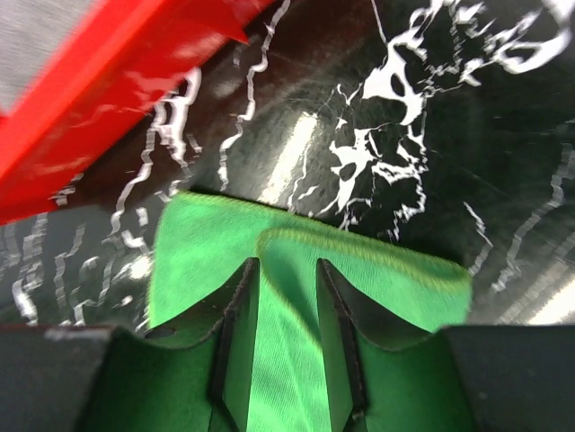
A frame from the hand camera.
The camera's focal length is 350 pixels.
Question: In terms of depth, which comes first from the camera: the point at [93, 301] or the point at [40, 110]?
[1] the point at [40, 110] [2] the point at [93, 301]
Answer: 1

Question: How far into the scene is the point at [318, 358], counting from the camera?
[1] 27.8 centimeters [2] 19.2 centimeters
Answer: 2

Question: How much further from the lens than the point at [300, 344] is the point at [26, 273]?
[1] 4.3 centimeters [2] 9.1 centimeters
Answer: 2

